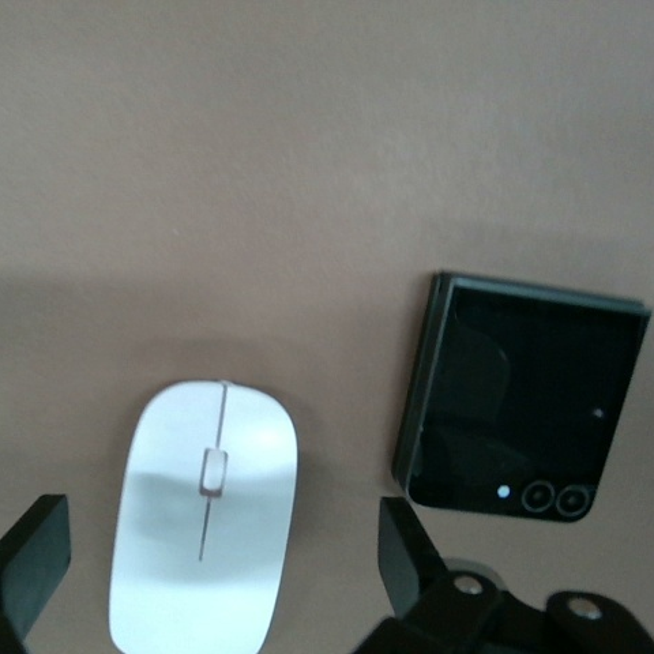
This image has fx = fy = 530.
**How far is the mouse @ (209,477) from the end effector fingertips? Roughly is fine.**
Approximately 0.02 m.

